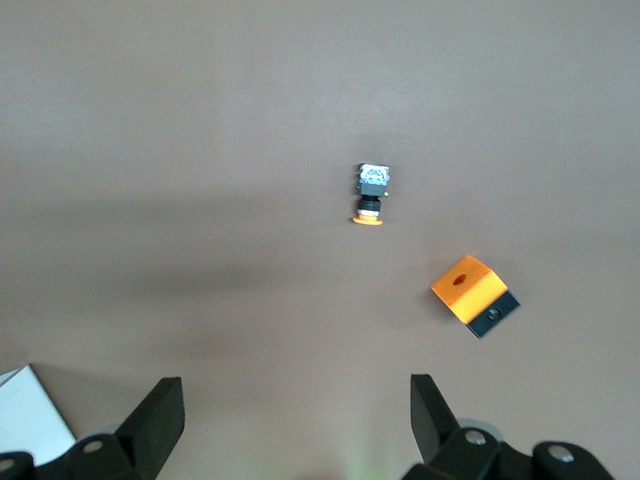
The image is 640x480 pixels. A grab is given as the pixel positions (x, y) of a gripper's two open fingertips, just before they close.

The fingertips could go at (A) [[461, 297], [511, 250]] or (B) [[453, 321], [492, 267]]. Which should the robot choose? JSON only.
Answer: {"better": "B", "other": "finger_hits_object"}

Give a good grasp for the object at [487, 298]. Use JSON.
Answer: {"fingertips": [[450, 318], [501, 274]]}

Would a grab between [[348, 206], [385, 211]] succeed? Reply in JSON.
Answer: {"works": true}

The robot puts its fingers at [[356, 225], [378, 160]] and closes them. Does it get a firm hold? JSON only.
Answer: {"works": true}

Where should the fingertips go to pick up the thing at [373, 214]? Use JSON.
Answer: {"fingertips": [[348, 192], [389, 195]]}

